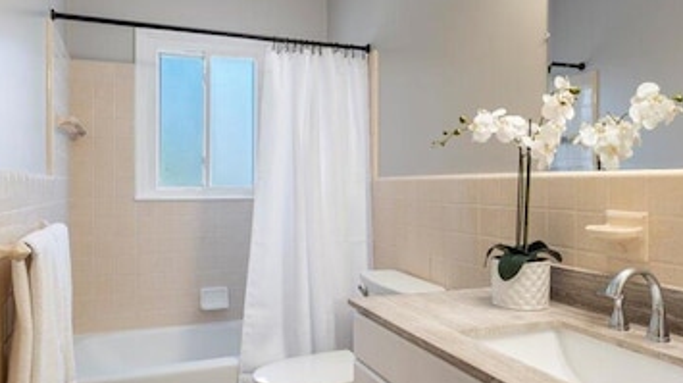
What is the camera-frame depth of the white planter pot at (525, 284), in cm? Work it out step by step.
Edge pixels: (490, 284), (550, 284)
Actual size parallel to the image plane ≈ 16.1 cm
Size in the image = 550 - 490 = 60 px
Focal length ≈ 510 px
Depth = focal length · actual size / size in the image = 510 · 16.1 / 60 = 136.8 cm
